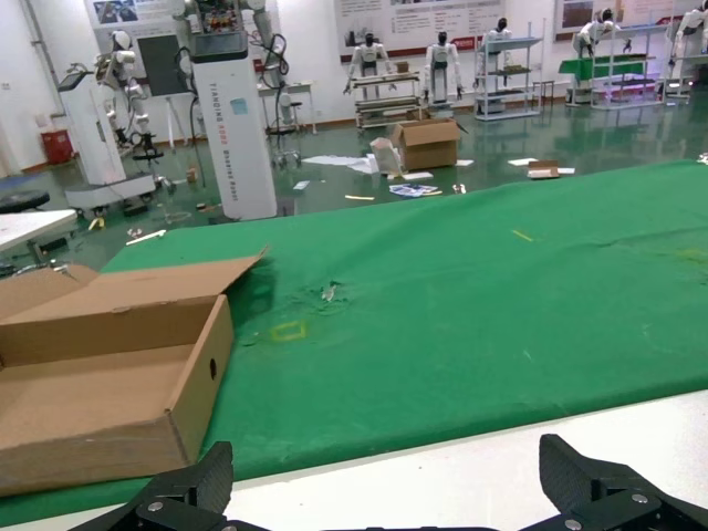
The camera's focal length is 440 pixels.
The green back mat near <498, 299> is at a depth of 0.48 meters.
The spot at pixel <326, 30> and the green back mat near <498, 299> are 6.15 meters apart.
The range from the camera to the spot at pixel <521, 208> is 0.75 meters.
